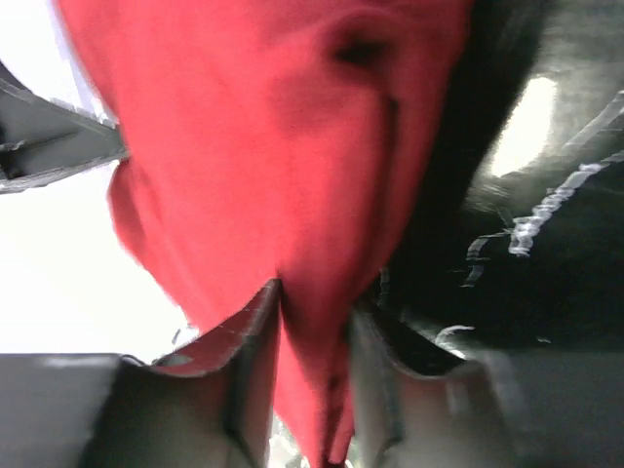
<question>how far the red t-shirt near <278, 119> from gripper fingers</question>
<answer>0.066 m</answer>
